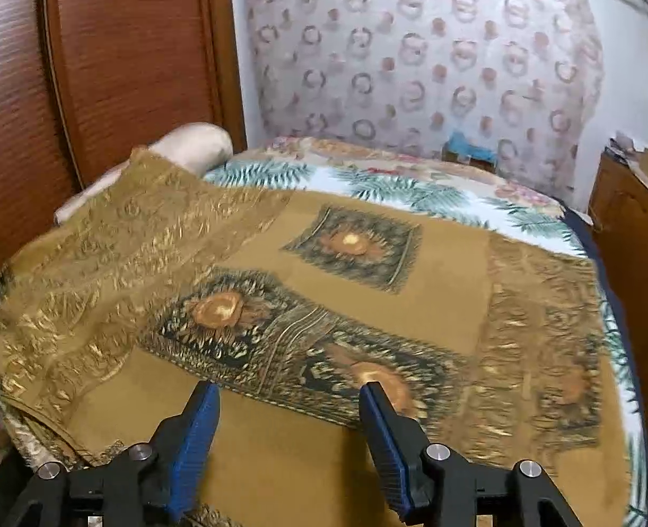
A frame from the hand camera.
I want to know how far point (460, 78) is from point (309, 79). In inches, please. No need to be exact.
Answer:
Roughly 37 in in a straight line.
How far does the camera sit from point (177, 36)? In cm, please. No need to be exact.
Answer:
It's 95 cm away.
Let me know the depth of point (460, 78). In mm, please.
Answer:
The depth is 1643 mm.
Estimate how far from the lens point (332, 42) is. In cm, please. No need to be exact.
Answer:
178 cm, roughly.
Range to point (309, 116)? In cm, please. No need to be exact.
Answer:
Somewhere near 212 cm.
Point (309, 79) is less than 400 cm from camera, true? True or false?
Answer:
True
